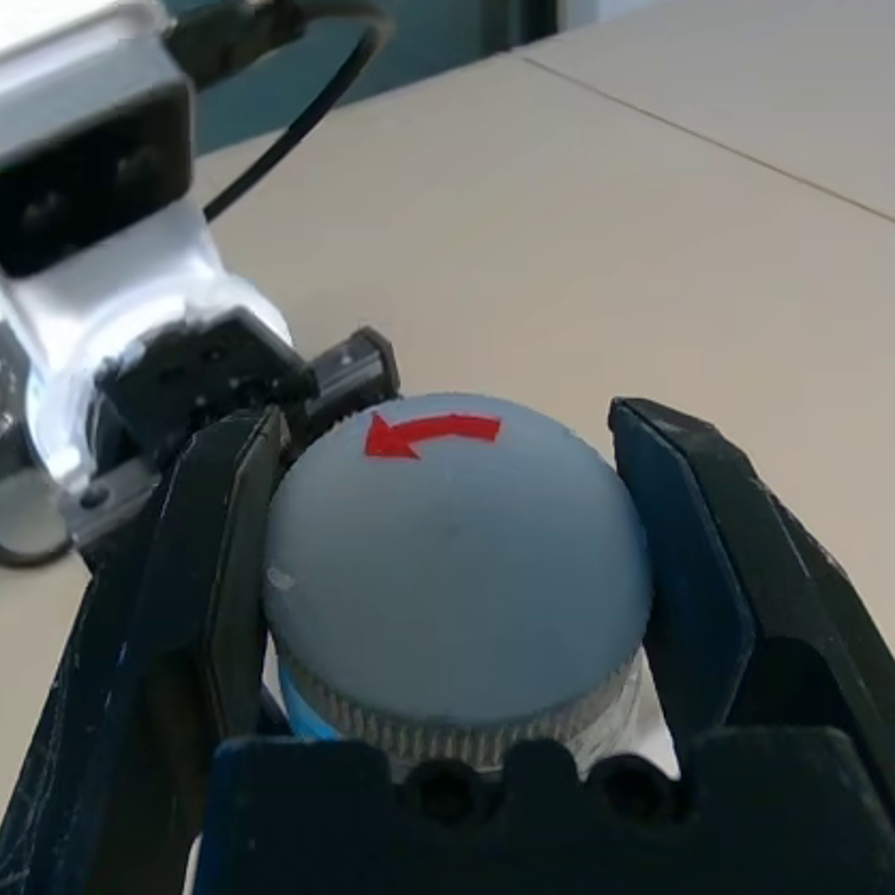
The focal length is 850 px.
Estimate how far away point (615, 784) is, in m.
0.063
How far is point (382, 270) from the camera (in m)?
0.582
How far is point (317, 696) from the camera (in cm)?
9.4
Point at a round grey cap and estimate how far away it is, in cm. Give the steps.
Location: (454, 551)
Edge pixels: (264, 583), (649, 579)
Size in the image = √((649 - 264)² + (583 - 579)²) = 385 px
Real size ≈ 4.7 cm
Depth = focal length × real size / size in the image = 850 × 4.7 / 385 = 10.4 cm
